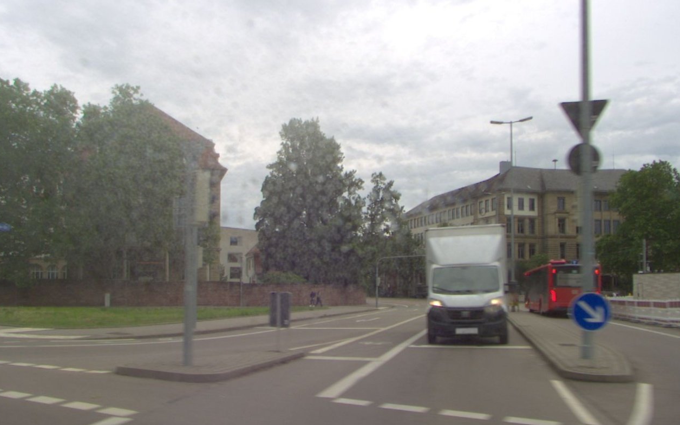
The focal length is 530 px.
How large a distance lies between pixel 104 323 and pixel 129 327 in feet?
3.88

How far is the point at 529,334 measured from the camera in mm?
15435

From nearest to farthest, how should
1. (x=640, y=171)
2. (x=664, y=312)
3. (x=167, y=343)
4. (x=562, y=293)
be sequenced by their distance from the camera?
(x=167, y=343) → (x=664, y=312) → (x=562, y=293) → (x=640, y=171)

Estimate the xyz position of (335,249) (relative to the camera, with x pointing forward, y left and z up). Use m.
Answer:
(59.55, 0.62, -4.07)

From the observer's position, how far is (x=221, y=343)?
14832 millimetres

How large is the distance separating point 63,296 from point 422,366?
43517 millimetres

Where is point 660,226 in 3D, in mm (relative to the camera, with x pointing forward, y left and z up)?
(80932, -45983, -2232)

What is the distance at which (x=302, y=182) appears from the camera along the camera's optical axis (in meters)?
65.1

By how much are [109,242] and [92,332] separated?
1296 inches

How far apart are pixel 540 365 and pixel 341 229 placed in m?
51.3

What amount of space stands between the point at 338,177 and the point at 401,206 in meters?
8.42

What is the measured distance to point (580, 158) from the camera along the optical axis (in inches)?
403

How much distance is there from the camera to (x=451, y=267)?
15.0m

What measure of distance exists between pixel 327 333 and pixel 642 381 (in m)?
11.9

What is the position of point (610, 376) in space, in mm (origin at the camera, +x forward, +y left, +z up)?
(8033, -3985, -2339)

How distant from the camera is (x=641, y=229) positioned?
8213 cm

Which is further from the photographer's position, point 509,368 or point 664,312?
point 664,312

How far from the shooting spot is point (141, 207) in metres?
49.0

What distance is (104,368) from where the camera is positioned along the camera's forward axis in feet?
29.4

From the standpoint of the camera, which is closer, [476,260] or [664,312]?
[476,260]

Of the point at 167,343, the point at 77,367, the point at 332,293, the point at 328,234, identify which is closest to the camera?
the point at 77,367

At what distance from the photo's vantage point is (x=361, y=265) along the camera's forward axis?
201ft

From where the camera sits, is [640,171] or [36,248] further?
[640,171]
